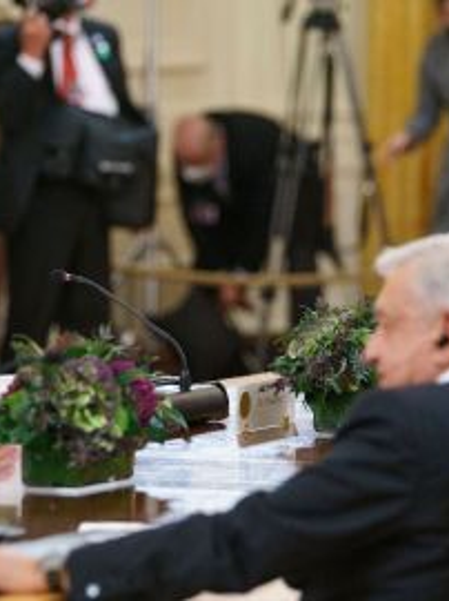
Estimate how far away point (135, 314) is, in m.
7.69
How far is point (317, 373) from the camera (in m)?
7.52
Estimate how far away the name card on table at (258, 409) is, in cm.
757.5
